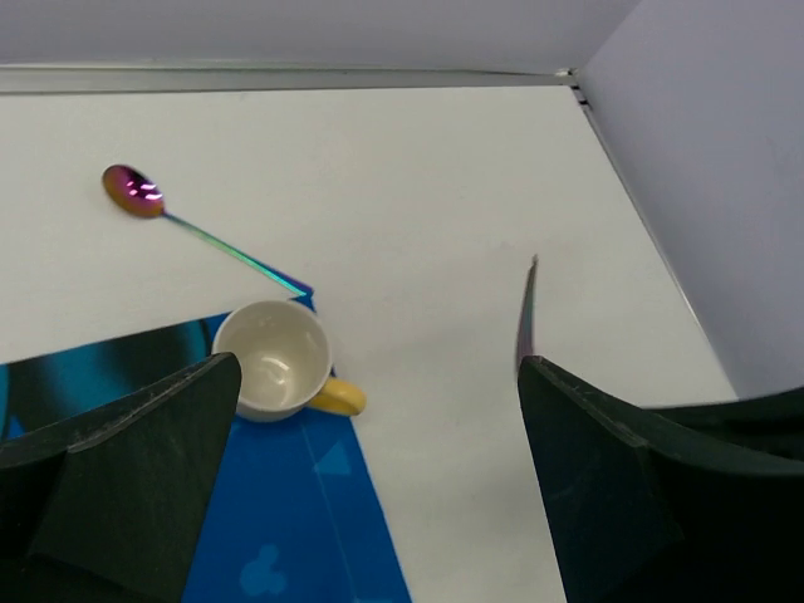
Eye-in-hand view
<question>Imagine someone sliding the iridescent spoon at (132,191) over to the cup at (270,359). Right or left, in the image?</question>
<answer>right</answer>
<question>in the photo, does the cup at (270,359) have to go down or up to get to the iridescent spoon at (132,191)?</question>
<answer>up</answer>
